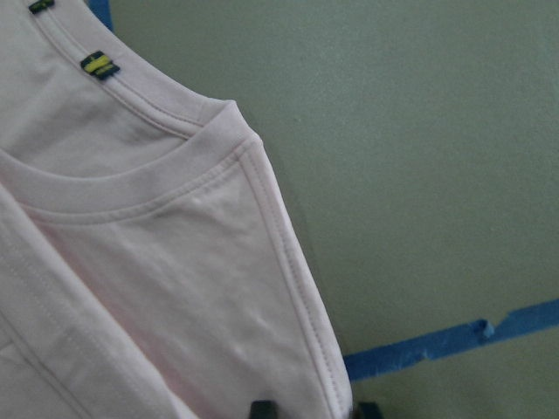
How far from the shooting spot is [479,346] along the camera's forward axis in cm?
15.9

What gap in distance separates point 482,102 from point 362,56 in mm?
60

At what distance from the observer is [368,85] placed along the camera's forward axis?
190 millimetres

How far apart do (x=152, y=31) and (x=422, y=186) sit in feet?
0.486

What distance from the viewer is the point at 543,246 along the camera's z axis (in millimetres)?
169

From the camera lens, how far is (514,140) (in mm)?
182

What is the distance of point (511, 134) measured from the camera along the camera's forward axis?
183 mm

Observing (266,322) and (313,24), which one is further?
(313,24)

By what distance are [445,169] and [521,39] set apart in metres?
0.082

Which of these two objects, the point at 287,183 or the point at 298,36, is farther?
the point at 298,36

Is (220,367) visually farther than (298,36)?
No

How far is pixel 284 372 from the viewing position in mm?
154

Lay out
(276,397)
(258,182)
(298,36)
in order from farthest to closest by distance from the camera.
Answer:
(298,36)
(258,182)
(276,397)

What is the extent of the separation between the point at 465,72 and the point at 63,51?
19.3 centimetres

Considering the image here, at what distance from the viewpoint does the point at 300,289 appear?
0.537 feet

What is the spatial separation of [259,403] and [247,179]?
9.0cm

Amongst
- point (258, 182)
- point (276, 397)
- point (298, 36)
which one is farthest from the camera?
point (298, 36)

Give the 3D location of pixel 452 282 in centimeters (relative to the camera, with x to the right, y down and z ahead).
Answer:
(7.0, 3.0, 16.5)

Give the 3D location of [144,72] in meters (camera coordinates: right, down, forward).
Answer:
(-0.064, -0.064, 0.191)

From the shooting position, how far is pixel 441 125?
184 millimetres

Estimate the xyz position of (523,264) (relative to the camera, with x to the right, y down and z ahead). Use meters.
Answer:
(0.101, 0.023, 0.167)

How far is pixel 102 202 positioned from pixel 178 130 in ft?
0.149

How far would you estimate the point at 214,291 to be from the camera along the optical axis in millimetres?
164
